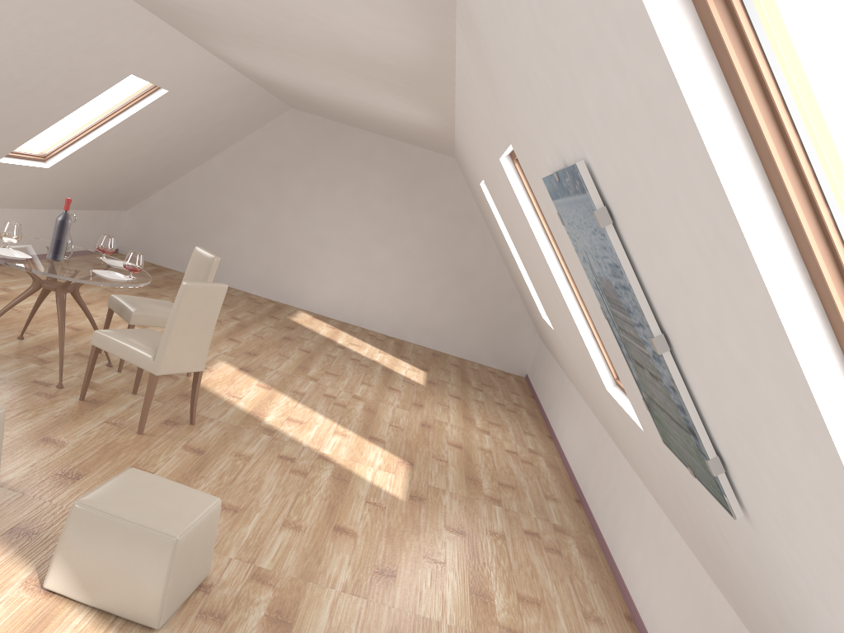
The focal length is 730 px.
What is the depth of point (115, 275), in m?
4.96
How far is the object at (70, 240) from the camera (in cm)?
509.7
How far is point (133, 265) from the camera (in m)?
5.08
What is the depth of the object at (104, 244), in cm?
549.8
